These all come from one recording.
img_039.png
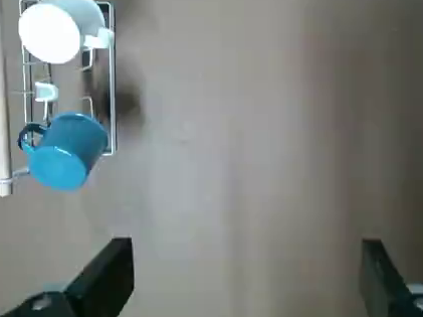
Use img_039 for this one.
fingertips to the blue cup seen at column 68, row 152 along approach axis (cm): 28.1
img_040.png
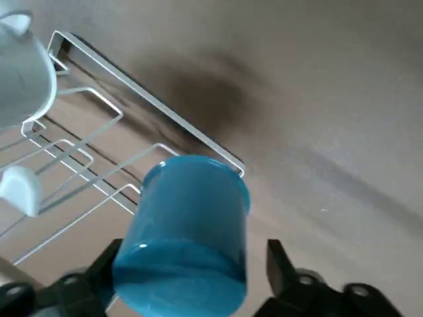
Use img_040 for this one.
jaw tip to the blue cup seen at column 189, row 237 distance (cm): 5.3
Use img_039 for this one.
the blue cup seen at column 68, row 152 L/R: left
